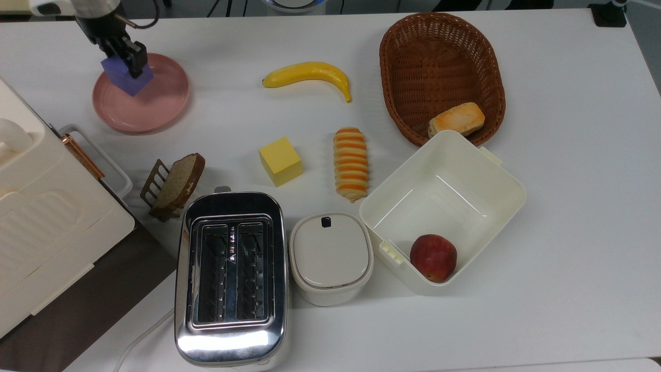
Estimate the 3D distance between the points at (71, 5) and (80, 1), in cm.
2.3
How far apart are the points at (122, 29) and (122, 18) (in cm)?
1.9
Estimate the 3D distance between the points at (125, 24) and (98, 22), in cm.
5.1
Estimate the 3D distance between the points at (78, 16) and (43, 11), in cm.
4.8
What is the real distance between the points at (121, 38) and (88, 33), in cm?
4.9
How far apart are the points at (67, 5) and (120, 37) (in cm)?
10.0
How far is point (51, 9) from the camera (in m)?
0.693
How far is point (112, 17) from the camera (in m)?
0.742
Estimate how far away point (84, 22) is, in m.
0.729
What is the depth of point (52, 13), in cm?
69.9
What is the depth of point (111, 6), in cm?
71.4
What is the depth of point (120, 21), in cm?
75.7
